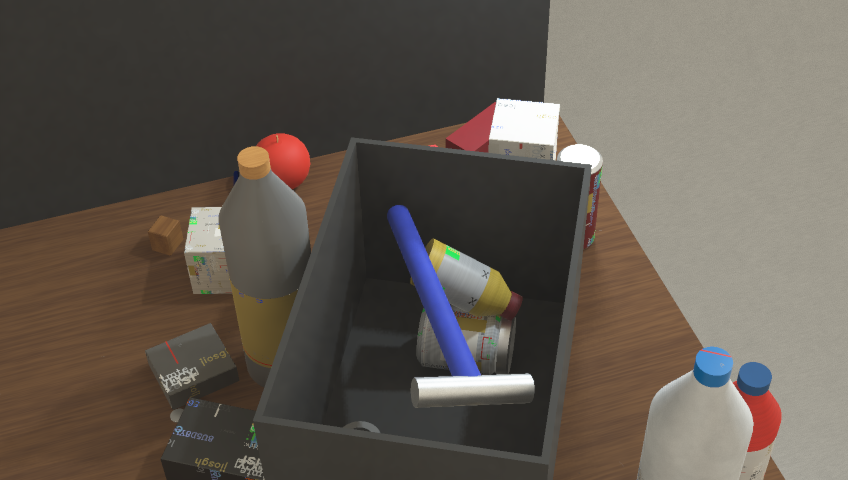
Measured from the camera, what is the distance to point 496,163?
4.382 feet

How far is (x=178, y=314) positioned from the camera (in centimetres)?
147.8

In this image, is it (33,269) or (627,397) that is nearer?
(627,397)

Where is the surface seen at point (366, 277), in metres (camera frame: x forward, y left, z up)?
(1.507, 0.069, -0.045)

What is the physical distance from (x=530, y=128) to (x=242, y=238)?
1.185ft

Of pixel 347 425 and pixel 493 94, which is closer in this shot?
pixel 347 425

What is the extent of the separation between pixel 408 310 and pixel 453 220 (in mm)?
132

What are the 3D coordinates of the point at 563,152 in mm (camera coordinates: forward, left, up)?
(1462, -162, 102)

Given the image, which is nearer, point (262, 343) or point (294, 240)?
point (294, 240)

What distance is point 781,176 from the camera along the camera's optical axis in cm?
273.8

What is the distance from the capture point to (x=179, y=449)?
49.90 inches

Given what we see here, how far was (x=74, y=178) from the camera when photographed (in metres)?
1.630

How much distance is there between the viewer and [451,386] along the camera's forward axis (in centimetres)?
112.5

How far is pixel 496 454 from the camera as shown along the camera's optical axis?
42.14 inches

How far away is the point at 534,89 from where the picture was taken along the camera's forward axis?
69.95 inches

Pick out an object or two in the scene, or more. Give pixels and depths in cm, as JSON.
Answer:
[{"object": "bottle", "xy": [263, 256], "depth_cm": 124.0}, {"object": "box", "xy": [192, 365], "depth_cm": 139.0}]

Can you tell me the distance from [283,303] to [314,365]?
7.2cm

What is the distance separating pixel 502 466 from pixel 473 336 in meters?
0.294
